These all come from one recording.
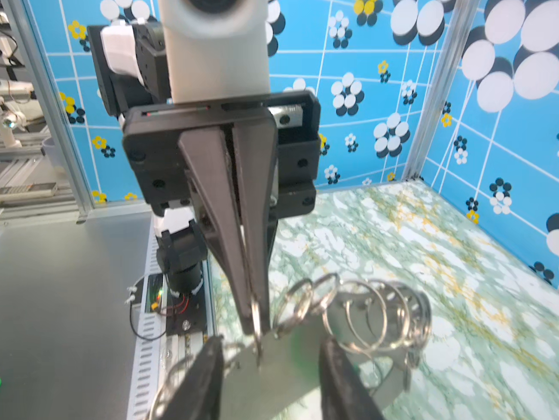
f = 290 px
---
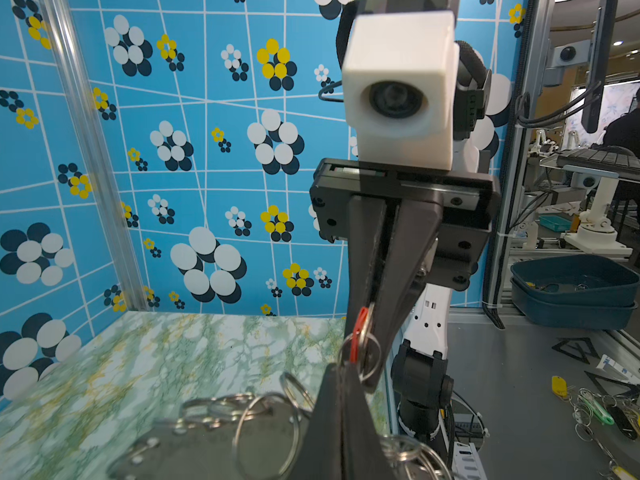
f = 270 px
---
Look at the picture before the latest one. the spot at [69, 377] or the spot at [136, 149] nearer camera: The spot at [136, 149]
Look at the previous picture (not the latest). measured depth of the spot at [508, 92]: 28.1 inches
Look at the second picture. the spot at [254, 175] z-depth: 27.4 inches
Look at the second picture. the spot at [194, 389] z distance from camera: 22.4 inches
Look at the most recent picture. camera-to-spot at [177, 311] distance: 34.8 inches
